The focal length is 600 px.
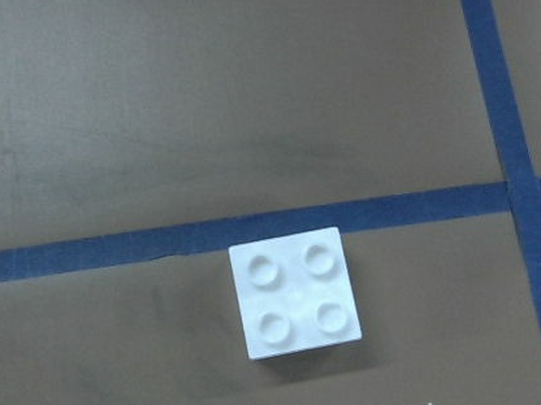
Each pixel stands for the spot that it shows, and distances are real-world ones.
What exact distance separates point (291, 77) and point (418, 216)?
0.200 ft

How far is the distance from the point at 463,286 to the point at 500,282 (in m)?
0.011

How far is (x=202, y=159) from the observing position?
0.195m

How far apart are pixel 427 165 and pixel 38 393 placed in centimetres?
14.0

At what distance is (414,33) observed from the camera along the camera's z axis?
0.206 meters

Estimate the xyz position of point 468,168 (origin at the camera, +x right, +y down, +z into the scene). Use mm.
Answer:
(63, -11, 197)

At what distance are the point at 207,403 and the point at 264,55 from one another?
0.113m

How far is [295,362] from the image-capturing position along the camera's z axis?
0.183 meters

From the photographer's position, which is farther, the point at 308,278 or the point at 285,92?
the point at 285,92

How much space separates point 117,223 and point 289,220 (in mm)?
54

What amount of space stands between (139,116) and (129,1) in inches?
1.61

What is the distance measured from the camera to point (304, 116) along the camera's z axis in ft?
0.653

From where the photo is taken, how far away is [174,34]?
203 mm

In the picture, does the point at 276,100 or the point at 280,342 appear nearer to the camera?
the point at 280,342

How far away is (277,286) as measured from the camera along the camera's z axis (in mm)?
169

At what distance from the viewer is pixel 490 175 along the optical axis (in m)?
0.197

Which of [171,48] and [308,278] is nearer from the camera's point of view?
[308,278]

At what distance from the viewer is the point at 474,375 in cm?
18.5

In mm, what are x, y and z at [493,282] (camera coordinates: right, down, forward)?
(69, 25, 191)

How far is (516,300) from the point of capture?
190 mm

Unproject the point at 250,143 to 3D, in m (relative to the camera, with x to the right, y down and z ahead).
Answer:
(-0.007, -0.019, 0.196)
